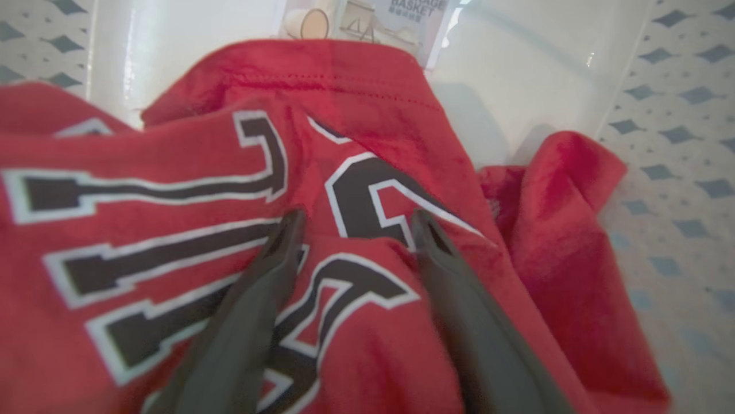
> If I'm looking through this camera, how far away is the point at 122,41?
0.108 m
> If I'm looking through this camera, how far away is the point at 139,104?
0.119 m
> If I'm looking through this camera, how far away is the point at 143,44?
0.113 m
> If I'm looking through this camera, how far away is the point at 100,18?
0.102 m
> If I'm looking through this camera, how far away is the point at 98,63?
0.107 m
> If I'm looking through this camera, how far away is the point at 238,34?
0.115 m
